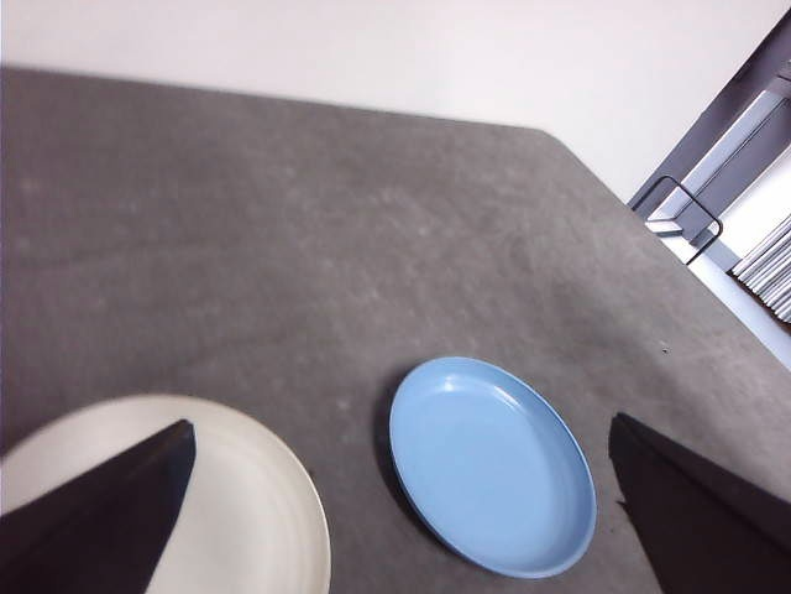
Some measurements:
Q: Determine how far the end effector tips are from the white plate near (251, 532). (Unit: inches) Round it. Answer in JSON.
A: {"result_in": 12}
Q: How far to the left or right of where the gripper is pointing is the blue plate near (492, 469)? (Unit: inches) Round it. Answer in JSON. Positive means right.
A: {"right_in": 3}
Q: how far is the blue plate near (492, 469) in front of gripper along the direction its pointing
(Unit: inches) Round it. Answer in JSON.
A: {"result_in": 12}
